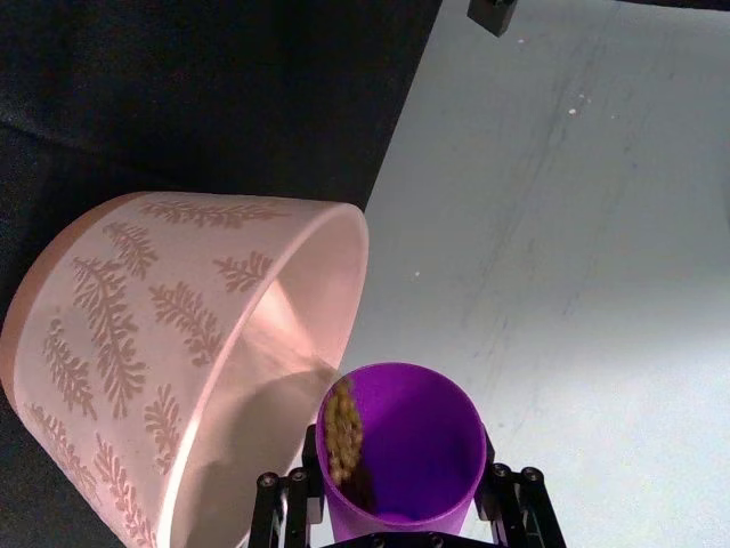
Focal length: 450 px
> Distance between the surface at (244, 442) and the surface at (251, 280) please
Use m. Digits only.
0.122
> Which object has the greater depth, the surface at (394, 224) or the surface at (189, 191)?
surface at (394, 224)
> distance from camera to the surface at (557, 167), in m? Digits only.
0.704
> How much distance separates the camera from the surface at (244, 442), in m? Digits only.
0.202
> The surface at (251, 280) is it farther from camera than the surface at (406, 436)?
No
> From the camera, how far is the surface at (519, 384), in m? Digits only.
0.704
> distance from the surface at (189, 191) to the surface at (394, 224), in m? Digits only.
0.574
